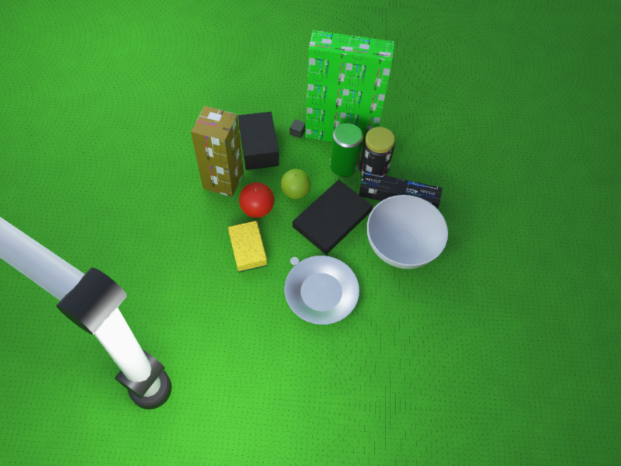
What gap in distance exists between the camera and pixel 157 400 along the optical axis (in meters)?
1.16

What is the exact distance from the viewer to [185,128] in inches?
59.51

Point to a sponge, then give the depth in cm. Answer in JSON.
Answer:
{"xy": [248, 246], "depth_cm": 132.4}

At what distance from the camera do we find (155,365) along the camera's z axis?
43.15 inches

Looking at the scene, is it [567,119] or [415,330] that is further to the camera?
[567,119]

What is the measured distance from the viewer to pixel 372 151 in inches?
53.57

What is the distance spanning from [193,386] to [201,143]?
1.580 feet

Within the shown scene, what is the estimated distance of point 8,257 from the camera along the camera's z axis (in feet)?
2.79

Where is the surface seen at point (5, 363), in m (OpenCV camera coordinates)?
(-0.593, 0.253, 1.220)

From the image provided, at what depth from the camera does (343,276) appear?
1.32 metres

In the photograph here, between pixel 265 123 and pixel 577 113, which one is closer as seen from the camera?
pixel 265 123

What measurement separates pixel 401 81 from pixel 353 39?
0.36 meters

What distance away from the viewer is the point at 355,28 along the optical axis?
1695mm

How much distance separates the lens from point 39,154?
146.0 cm

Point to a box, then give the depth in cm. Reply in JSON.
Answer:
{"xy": [332, 217], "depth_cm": 137.4}

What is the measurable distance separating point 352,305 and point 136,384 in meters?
0.45

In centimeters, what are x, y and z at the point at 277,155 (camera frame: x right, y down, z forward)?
(-7.5, -17.6, 142.9)

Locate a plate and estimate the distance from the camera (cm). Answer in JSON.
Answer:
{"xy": [321, 290], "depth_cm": 131.3}

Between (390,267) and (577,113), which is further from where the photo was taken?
(577,113)

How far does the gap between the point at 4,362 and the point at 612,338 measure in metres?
1.22
